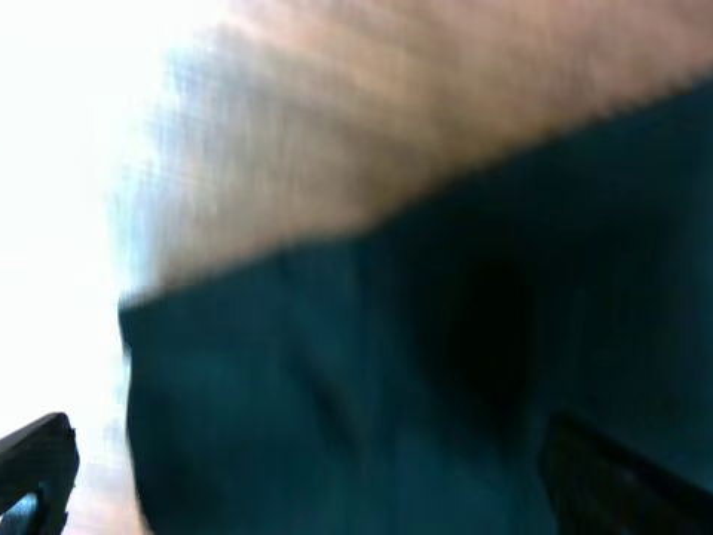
### Is the spot at (373,266) nearer than 3 inches to the camera or not? Write 1 for yes and 0 for no.
0

### What's the distance to the spot at (660,159) from the camera position, in inches?
4.3 inches

### What distance is the spot at (434,24) from the camera at, in inches?
3.9 inches

### Along the viewing direction, how far away is the spot at (484,213), in inches?
4.3 inches

